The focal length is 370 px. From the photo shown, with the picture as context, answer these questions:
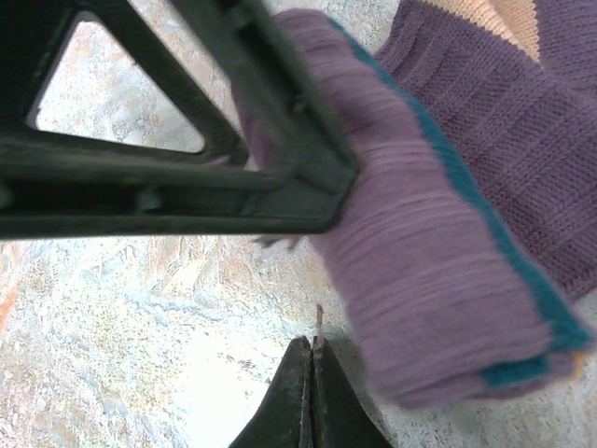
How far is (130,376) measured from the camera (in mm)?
119

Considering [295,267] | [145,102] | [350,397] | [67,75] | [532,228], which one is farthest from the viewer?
[67,75]

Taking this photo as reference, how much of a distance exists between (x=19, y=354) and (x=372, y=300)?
147 mm

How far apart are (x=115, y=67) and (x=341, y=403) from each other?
0.189 meters

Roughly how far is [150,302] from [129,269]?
18 millimetres

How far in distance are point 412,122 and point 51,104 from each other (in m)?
0.197

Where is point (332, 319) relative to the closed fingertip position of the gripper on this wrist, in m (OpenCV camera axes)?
(0.006, -0.008, 0.006)

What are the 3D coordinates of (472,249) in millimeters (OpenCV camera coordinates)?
(31, 5, 66)

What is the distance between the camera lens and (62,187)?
4.0 cm

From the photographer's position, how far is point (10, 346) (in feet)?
0.470

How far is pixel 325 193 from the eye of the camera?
0.062 m

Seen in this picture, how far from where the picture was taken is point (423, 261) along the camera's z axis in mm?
66

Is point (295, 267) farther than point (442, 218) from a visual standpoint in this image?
Yes

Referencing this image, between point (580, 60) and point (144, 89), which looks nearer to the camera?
point (580, 60)

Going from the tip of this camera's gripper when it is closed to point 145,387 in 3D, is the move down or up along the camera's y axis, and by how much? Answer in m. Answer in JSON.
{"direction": "down", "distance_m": 0.017}

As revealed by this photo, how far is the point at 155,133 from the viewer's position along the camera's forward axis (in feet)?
0.502

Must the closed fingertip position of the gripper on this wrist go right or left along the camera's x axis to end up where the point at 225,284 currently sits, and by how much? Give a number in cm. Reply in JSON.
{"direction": "left", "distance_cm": 2.7}

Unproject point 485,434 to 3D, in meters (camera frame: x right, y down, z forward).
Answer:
(0.041, 0.047, 0.081)

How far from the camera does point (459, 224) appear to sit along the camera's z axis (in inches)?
2.66

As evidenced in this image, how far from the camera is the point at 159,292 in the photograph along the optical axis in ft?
0.412

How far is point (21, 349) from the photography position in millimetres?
141

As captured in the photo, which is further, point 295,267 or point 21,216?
point 295,267

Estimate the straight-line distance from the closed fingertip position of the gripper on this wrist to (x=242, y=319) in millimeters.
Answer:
27

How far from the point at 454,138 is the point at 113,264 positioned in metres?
0.125

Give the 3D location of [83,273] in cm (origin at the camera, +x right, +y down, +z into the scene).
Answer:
(-8.6, 1.9, 14.2)

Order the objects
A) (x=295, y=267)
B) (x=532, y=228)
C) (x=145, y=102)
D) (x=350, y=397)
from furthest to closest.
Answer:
1. (x=145, y=102)
2. (x=295, y=267)
3. (x=532, y=228)
4. (x=350, y=397)

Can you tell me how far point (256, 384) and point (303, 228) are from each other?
0.063 m
